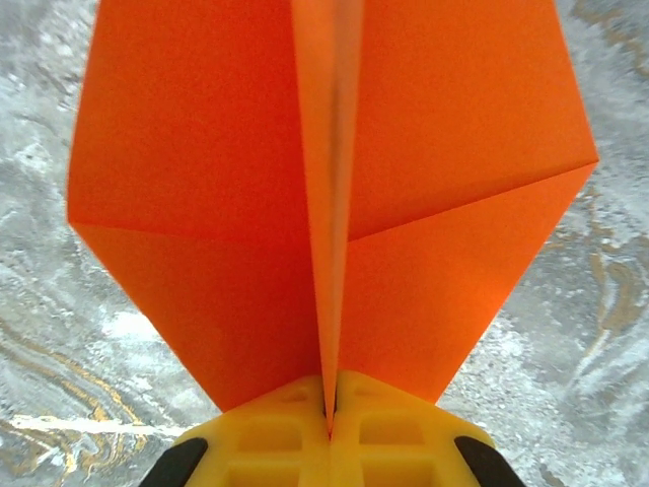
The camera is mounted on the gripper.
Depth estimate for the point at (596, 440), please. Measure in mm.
135
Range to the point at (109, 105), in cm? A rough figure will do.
8
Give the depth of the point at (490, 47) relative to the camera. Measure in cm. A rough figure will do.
8
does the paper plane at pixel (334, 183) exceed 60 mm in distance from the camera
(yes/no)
Yes.
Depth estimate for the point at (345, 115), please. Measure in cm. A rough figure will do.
8
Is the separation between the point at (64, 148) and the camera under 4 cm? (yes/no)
No.
